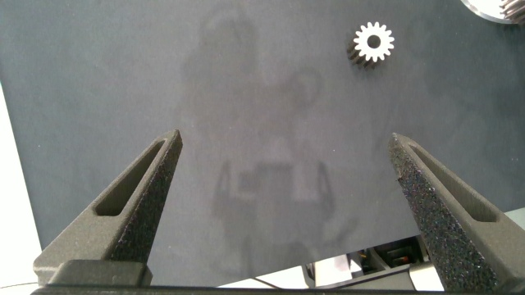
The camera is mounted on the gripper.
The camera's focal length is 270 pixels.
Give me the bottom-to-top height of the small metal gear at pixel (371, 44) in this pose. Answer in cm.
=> I'd say 2.5 cm.
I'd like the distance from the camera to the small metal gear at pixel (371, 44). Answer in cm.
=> Approximately 29.3 cm.
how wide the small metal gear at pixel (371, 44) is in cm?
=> Roughly 3.9 cm.
